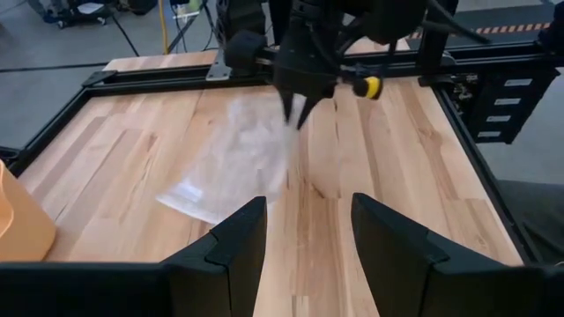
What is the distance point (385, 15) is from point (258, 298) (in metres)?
0.298

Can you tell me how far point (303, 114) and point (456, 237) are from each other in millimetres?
231

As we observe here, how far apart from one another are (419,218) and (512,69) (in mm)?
409

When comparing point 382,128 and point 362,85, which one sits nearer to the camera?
point 362,85

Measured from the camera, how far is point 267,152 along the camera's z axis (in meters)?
0.460

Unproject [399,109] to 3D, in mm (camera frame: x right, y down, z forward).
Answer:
(203, -91, 500)

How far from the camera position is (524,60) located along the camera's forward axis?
1.734 ft

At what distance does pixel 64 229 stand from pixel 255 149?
11.52 inches

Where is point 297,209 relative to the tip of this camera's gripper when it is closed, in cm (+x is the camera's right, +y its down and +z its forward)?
(0.7, 4.5, 27.0)

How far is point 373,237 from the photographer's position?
8.5 centimetres

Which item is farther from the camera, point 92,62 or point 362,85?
point 92,62

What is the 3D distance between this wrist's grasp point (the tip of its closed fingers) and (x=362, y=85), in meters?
0.238

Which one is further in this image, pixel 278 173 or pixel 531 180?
pixel 531 180

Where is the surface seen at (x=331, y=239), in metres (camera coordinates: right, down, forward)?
(0.057, 0.095, 0.344)

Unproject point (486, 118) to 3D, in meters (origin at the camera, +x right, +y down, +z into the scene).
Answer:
(0.434, -0.092, 0.608)

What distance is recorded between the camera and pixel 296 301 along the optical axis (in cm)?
30.0

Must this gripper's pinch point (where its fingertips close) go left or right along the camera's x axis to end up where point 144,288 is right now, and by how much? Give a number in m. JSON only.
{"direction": "left", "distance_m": 0.027}

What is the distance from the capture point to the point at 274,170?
0.432 metres

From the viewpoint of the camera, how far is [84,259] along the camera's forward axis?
0.359 m

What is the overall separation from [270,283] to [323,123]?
0.281 m

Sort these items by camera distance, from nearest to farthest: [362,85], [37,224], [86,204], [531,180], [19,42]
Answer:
1. [362,85]
2. [37,224]
3. [86,204]
4. [531,180]
5. [19,42]

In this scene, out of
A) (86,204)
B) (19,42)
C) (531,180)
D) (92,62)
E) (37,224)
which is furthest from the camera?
(19,42)

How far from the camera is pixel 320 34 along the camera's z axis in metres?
0.284

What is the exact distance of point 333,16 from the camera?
280 millimetres

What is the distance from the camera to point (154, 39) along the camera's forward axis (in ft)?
9.964

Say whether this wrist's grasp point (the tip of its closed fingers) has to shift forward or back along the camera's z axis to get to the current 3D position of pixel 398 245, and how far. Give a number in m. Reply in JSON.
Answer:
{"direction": "back", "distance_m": 0.039}

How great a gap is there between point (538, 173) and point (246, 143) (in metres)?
1.597
